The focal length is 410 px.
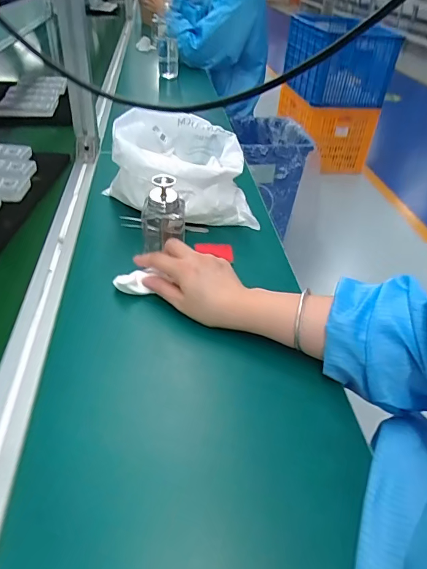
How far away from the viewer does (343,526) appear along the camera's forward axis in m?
0.411

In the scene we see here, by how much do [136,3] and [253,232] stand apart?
1806mm

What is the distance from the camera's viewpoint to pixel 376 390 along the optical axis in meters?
0.389

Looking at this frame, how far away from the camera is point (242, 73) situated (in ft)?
5.062

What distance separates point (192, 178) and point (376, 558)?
46.7 centimetres

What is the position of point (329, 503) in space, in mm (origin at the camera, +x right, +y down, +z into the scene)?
(118, 222, 420)

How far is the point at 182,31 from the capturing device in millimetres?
1322

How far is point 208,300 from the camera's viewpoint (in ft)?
1.485

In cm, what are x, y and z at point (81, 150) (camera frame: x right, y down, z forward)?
(-24.9, -25.3, 78.2)

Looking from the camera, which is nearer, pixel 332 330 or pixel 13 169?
pixel 332 330

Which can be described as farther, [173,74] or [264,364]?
[173,74]

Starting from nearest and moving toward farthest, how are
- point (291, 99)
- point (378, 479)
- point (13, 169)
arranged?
point (378, 479) < point (13, 169) < point (291, 99)

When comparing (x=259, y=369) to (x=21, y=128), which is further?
(x=21, y=128)

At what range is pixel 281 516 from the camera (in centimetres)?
43.0

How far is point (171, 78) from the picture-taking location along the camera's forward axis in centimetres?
129.7

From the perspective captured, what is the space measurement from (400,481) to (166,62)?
4.213ft

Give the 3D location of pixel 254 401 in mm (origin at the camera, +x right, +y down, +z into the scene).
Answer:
(44, 127, 452)

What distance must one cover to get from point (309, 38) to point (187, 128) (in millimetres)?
2152

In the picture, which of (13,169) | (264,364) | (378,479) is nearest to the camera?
(378,479)

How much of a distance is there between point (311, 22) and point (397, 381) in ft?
8.164

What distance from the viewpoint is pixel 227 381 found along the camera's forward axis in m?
0.458

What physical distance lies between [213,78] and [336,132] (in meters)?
1.385

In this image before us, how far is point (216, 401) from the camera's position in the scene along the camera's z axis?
1.514 feet
